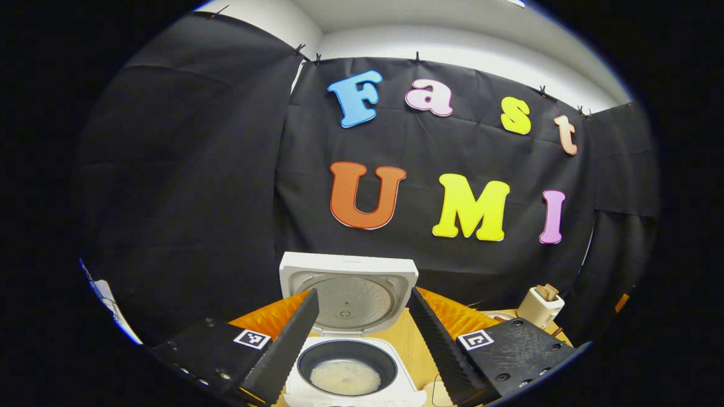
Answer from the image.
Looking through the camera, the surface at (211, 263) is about 0.547 meters away.
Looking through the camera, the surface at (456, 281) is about 0.711 meters away.
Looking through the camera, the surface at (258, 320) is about 0.087 meters away.
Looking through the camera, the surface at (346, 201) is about 0.800 meters away.
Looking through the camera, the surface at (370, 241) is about 0.781 meters away.
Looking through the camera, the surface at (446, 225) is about 0.731 meters away.
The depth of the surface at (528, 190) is 0.631 meters.
